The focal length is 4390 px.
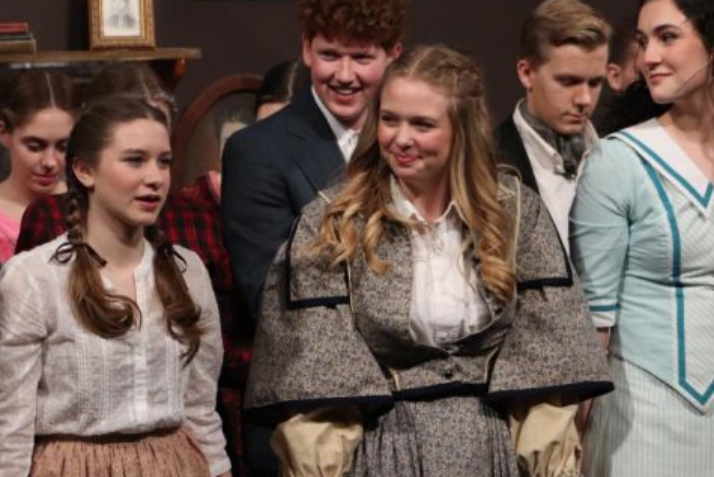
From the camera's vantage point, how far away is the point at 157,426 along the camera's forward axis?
7905mm

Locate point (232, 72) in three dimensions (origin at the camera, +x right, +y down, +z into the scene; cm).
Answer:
(-41, -55, 1456)

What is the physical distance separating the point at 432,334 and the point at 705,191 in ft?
2.55

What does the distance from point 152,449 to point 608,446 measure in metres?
0.98

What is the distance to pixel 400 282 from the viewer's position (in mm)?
7812

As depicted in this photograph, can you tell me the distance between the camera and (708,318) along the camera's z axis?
8.31 metres

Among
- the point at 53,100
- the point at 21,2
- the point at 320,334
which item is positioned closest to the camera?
the point at 320,334

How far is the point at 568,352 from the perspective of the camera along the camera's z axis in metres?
7.90

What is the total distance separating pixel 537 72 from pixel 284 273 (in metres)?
2.35

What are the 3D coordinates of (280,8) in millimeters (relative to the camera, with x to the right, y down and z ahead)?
(-254, -762, 14563)

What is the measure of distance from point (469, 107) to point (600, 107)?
6.43 metres

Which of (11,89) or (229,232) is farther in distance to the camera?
(11,89)

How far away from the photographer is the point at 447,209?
8.01 m

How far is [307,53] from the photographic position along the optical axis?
911 centimetres

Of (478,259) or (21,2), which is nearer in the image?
(478,259)

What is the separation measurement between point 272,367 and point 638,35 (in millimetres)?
1196

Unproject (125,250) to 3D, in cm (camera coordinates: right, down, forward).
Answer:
(-42, 2, 798)

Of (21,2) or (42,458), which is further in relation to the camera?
(21,2)

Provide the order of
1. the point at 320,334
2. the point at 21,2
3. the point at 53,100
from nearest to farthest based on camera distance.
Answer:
1. the point at 320,334
2. the point at 53,100
3. the point at 21,2

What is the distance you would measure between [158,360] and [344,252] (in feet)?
1.33

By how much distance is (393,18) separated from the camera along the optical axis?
9104 millimetres

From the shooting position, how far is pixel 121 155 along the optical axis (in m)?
7.87

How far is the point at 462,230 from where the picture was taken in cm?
800
